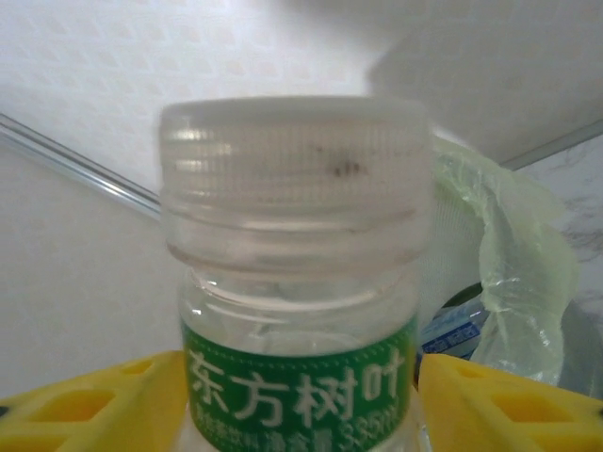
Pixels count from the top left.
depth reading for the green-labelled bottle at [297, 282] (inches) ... 3.5
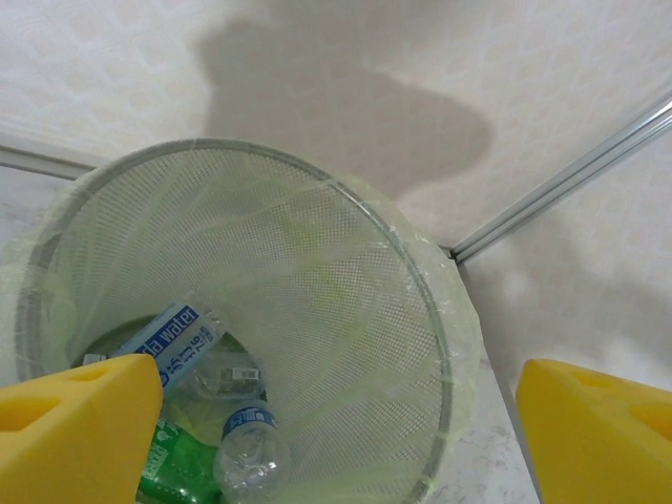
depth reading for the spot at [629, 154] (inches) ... 26.9
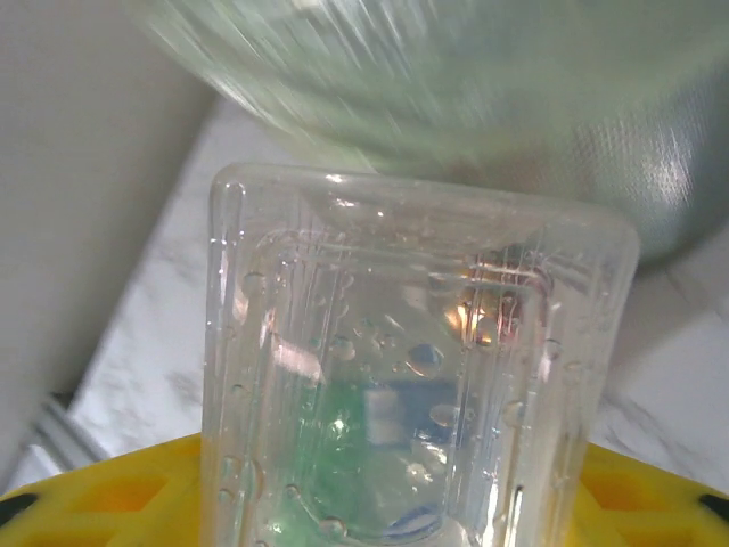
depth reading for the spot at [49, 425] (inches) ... 23.8
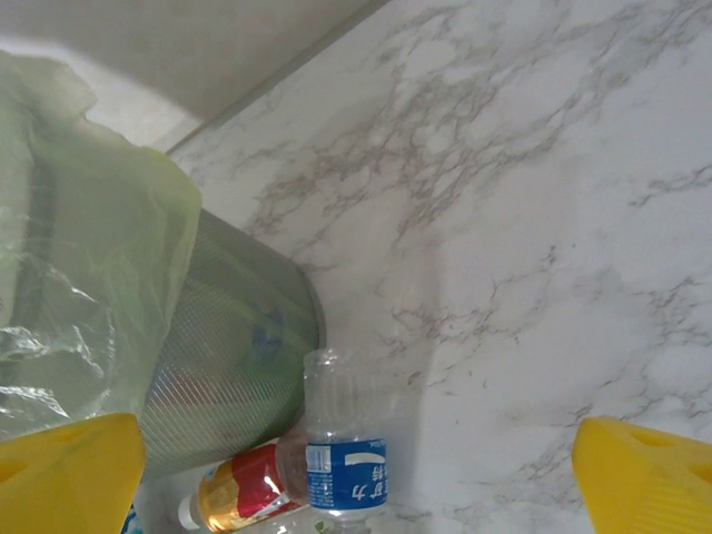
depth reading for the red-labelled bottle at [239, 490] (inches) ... 14.0
